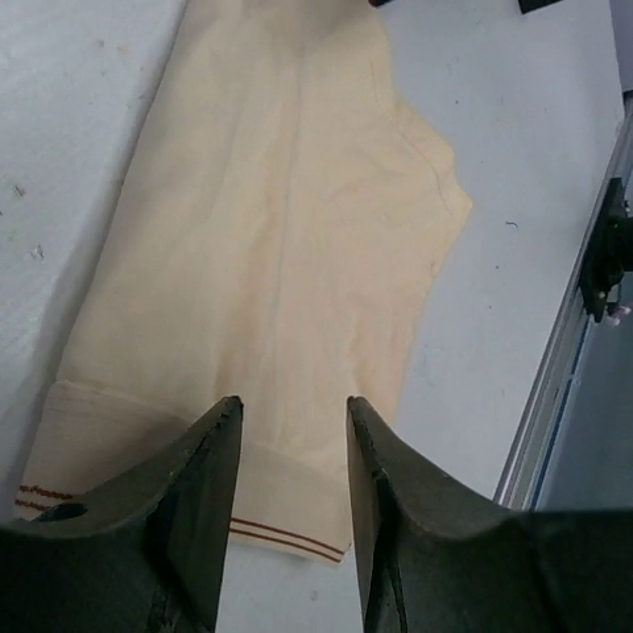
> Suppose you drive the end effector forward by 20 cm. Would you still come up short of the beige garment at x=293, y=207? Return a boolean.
False
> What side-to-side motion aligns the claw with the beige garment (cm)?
left 0.3
